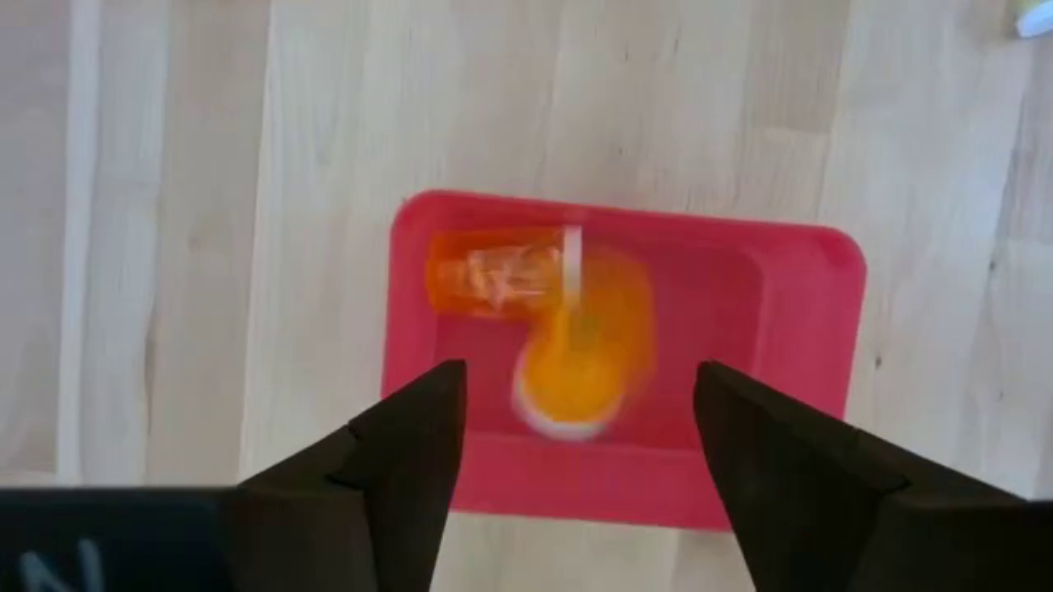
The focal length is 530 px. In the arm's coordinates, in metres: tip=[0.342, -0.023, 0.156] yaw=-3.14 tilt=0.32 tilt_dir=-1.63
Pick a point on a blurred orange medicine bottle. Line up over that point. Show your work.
Blurred orange medicine bottle: pixel (584, 349)
Spot straight below the gripper: (547, 333)
Error right in the picture ≈ 0.020 m
Error up in the picture ≈ -0.009 m
Picture right, in the arm's axes = (cos(yaw), sin(yaw)) = (cos(-3.14), sin(-3.14)) = (-1.000, -0.002)
Picture up, in the arm's axes = (-sin(yaw), cos(yaw)) = (0.002, -1.000)
Move = error right * picture right + error up * picture up = 0.020 * (-1.000, -0.002) + (-0.009) * (0.002, -1.000) = (-0.020, 0.009) m
New position = tip + move = (0.342, -0.023) + (-0.020, 0.009) = (0.322, -0.014) m
Distance to move = sqrt((-0.020)^2 + 0.009^2) = 0.022 m
Lined up before the move (within 0.02 m)? 0.022 >= 0.02, so no
